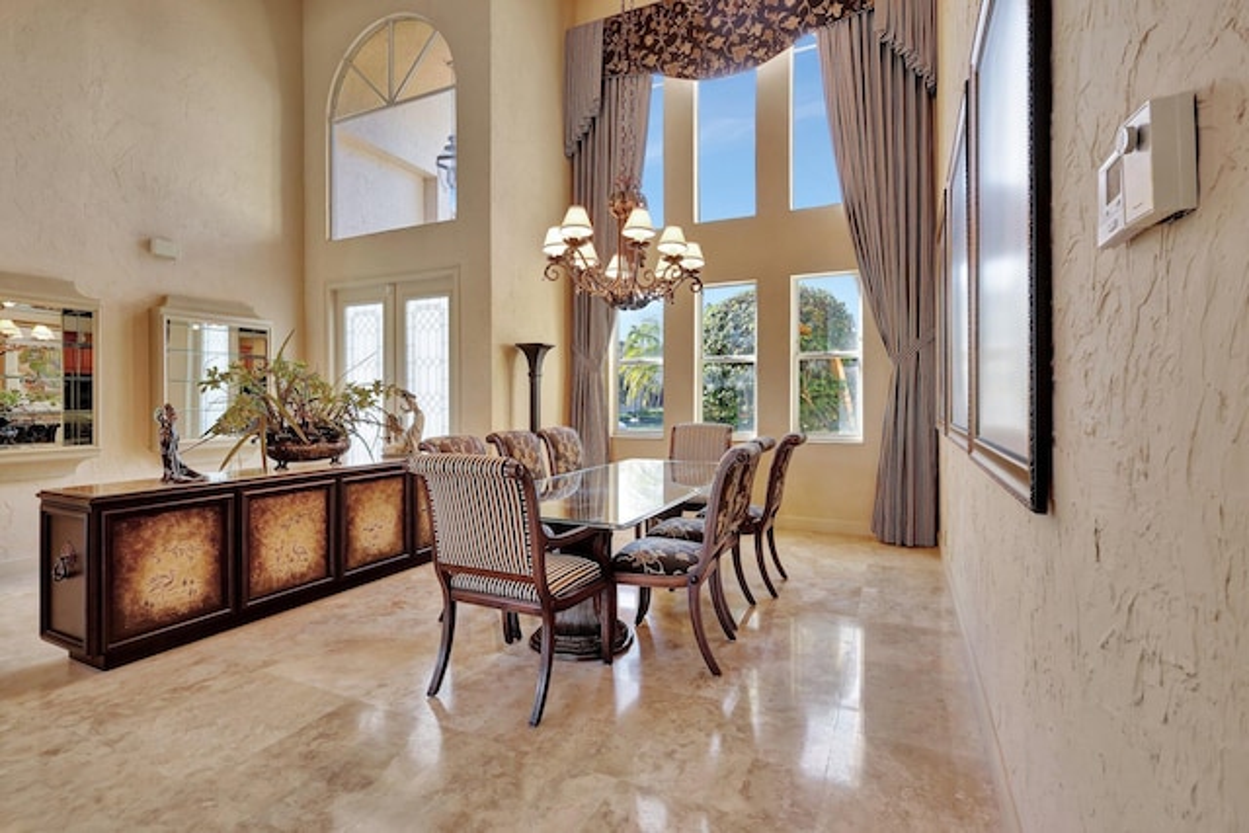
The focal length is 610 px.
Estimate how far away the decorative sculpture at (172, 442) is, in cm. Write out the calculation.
Opposite edges: (156, 408), (187, 481)
Actual span ≈ 38.6 cm
Apparent span = √((187 - 156)² + (481 - 408)²) = 79 px
Depth = focal length · actual span / apparent span = 610 · 38.6 / 79 = 298.1 cm
